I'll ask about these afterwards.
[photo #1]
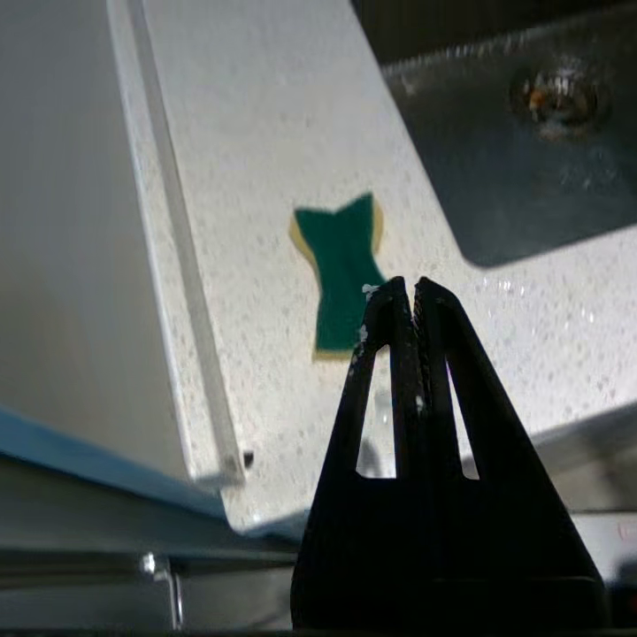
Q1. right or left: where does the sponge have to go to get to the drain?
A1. right

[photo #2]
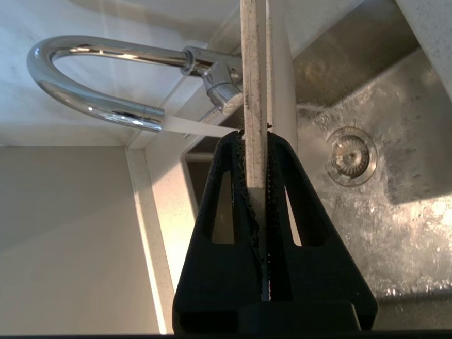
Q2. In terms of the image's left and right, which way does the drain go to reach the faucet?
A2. left

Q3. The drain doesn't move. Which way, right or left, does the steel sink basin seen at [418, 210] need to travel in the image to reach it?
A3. left

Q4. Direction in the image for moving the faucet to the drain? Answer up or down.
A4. down

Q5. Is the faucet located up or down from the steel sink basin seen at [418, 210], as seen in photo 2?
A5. up

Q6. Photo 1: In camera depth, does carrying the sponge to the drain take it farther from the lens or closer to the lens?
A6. farther

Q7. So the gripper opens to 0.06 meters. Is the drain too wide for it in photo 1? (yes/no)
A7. yes

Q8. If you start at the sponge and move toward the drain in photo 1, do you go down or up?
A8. up

